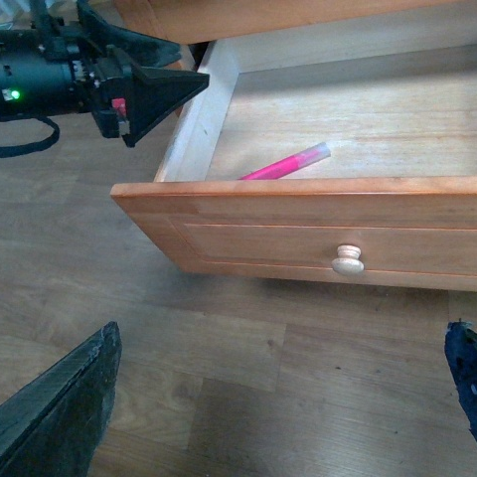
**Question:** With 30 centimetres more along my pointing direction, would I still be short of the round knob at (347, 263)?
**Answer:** No

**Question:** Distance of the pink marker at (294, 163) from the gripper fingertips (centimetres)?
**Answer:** 32.9 centimetres

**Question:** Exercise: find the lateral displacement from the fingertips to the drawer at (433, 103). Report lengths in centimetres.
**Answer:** Right by 18.7 centimetres

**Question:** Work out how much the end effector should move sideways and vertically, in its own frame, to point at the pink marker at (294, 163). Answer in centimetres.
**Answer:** Right by 4.4 centimetres, then down by 6.3 centimetres

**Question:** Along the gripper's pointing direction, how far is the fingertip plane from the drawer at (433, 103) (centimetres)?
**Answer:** 34.8 centimetres

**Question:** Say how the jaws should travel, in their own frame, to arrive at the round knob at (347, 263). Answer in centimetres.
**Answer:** Right by 6.9 centimetres, then down by 9.2 centimetres, then forward by 17.5 centimetres

